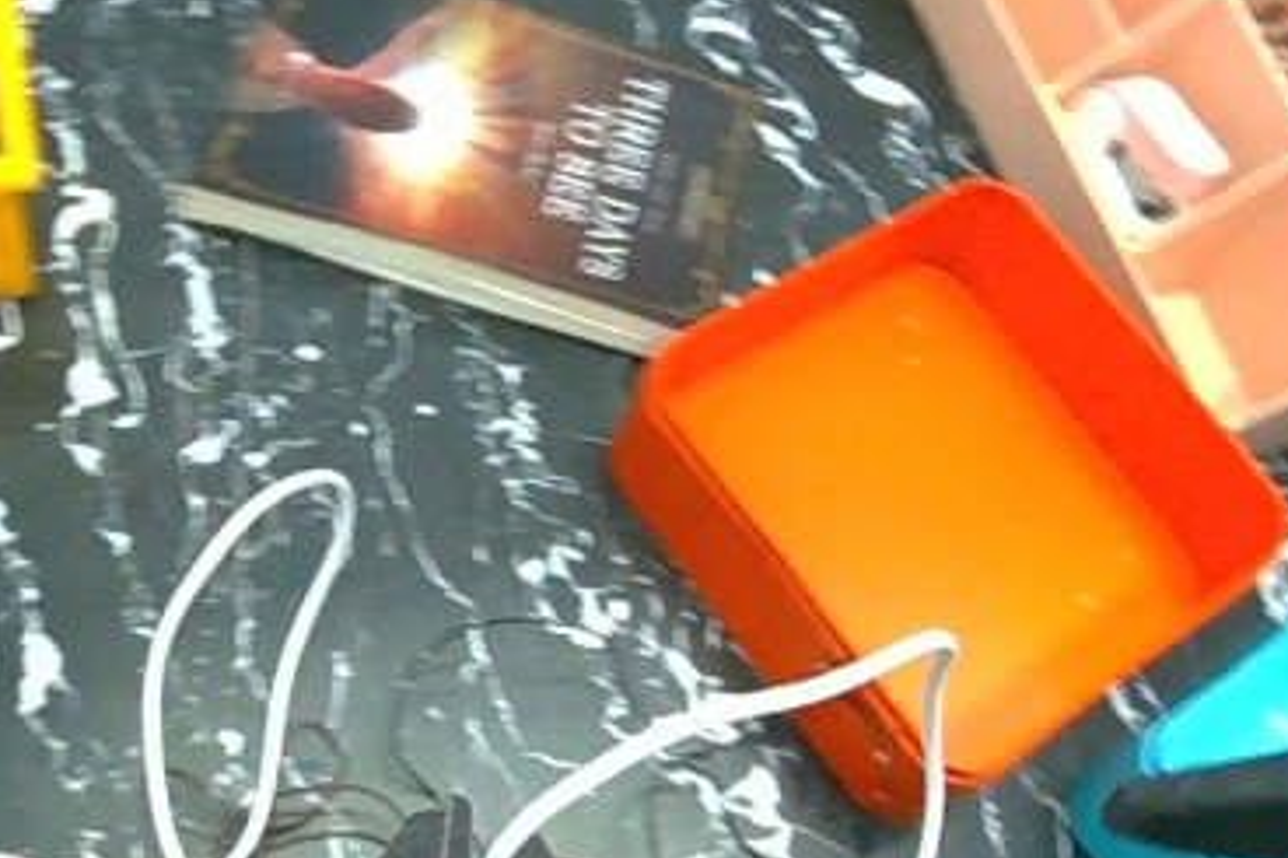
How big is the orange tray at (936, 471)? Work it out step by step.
Actual span: about 19.6 cm
Opposite edges: (783, 278), (1103, 690)
Span in the image = sqrt((1103 - 783)^2 + (690 - 278)^2) = 522 px
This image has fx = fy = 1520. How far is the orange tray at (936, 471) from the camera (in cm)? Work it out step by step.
Depth = focal length * actual span / span in the image = 1520 * 19.6 / 522 = 57.1 cm
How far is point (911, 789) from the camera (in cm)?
50.4
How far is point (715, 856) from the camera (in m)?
0.523
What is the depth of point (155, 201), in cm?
57.6
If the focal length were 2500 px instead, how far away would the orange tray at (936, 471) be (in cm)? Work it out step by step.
Depth = focal length * actual span / span in the image = 2500 * 19.6 / 522 = 93.9 cm
